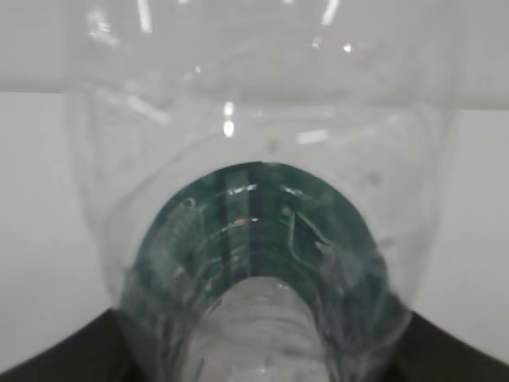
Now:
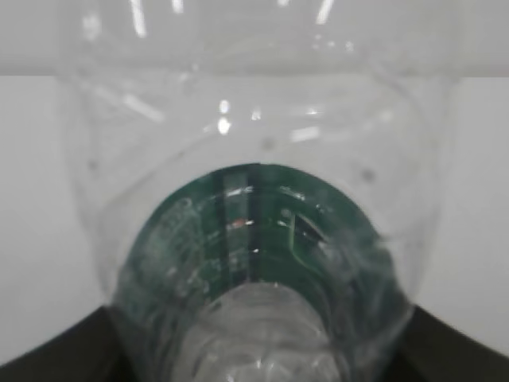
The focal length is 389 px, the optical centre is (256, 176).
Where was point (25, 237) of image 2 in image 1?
[32, 258]
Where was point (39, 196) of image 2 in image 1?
[44, 218]
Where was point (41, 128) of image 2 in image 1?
[46, 149]
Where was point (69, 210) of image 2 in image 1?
[74, 232]
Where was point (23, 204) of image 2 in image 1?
[29, 225]
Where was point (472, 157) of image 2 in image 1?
[452, 189]
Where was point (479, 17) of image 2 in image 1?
[463, 53]
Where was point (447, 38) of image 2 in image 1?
[433, 71]
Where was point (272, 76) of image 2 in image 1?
[268, 102]
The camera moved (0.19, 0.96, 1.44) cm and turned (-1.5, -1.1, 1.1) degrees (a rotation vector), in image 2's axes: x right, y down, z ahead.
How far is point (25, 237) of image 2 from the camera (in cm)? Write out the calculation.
Match in image 1: (32, 258)
Lens distortion: small
With the camera's turn undone = (32, 258) rotated by (1.5, 1.1, -1.1) degrees = (44, 251)
Parallax in x = 44 − 25 = 19 px
Pixels from centre = 44 − 256 = -212 px
Depth = (focal length × move right − pixels from centre × move ahead) / parallax = (389 × 0.19 − (-212) × 1.44) / 19 = (73.91 − (-305.28)) / 19 = 379.19 / 19 = 20.0 cm
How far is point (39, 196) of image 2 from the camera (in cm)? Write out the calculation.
Match in image 1: (44, 218)
Lens distortion: small
With the camera's turn undone = (44, 218) rotated by (1.5, 1.1, -1.1) degrees = (55, 211)
Parallax in x = 55 − 39 = 16 px
Pixels from centre = 55 − 256 = -201 px
Depth = (focal length × move right − pixels from centre × move ahead) / parallax = (389 × 0.19 − (-201) × 1.44) / 16 = (73.91 − (-289.44)) / 16 = 363.35 / 16 = 22.7 cm
